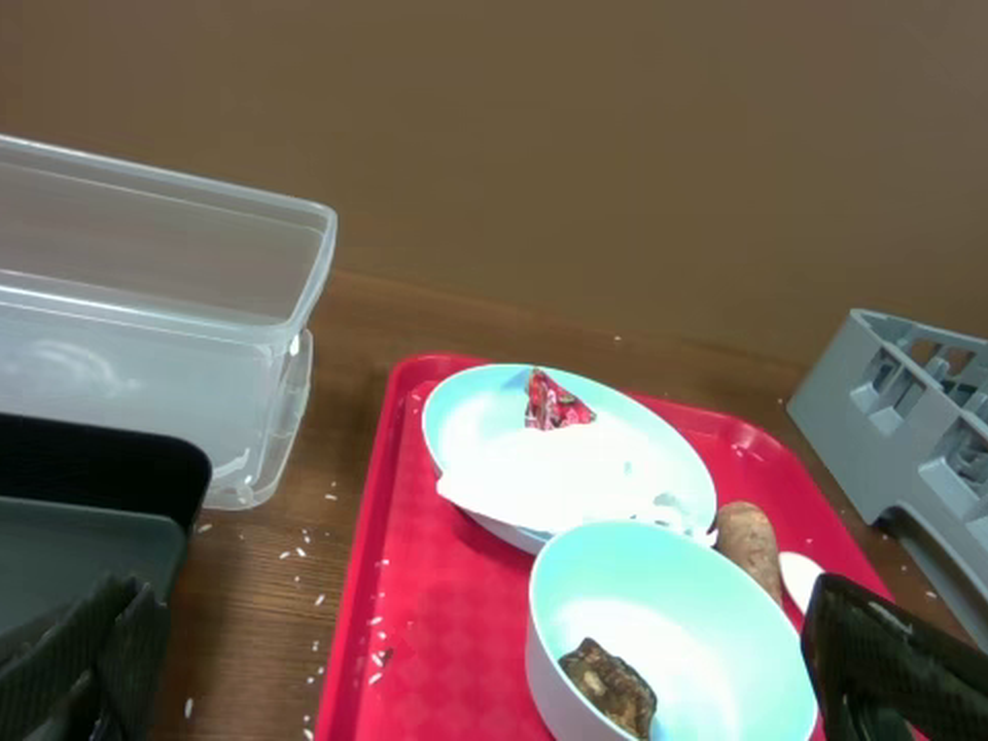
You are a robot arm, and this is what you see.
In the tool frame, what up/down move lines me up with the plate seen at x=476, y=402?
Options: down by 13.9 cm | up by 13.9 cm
down by 13.9 cm
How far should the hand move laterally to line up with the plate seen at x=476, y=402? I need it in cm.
left by 0.6 cm
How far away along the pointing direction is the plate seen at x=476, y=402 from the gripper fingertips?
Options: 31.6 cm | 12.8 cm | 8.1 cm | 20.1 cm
31.6 cm
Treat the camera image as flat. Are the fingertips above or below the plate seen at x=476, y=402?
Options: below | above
below
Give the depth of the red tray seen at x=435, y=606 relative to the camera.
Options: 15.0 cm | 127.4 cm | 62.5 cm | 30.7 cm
30.7 cm
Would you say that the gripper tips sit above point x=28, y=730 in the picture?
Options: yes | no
yes
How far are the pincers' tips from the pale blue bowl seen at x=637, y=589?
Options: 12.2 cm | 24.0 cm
24.0 cm
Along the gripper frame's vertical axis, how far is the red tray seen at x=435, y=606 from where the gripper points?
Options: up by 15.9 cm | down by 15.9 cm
down by 15.9 cm
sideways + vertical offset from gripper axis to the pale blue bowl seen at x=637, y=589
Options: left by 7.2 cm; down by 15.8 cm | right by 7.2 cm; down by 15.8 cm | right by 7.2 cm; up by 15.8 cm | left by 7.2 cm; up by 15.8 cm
right by 7.2 cm; down by 15.8 cm
